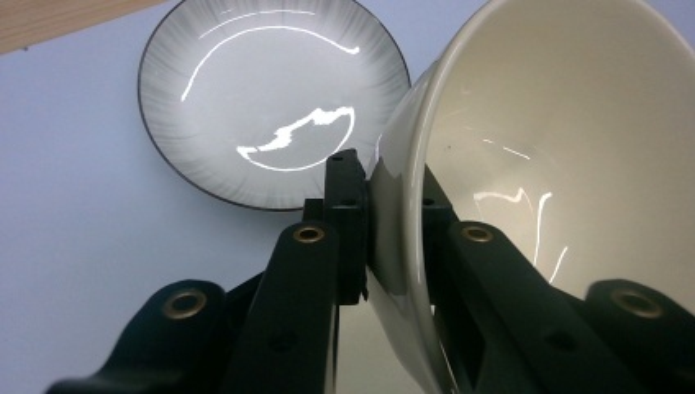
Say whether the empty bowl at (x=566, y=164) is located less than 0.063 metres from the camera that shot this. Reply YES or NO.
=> NO.
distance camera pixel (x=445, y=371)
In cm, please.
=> 7.2 centimetres.
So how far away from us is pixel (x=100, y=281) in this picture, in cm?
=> 21.1 centimetres.
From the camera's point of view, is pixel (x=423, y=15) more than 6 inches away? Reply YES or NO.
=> YES.
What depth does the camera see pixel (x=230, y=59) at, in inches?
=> 10.3 inches.
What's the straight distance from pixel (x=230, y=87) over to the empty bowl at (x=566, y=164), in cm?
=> 21.7 centimetres.
